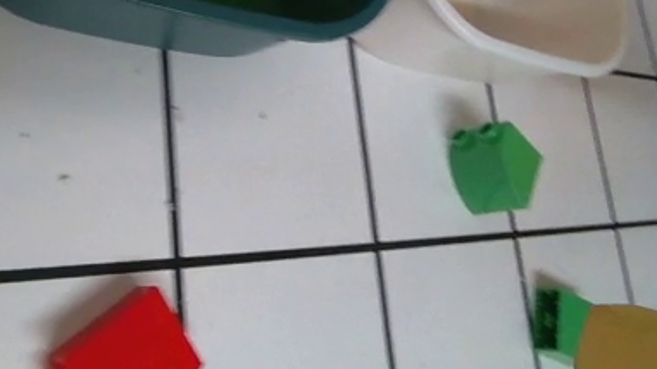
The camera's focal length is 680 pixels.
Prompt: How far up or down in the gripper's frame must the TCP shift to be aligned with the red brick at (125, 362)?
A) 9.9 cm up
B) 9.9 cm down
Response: B) 9.9 cm down

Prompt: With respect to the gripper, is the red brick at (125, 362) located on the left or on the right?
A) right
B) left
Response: B) left

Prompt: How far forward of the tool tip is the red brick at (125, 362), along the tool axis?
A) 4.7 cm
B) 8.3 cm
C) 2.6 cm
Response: B) 8.3 cm

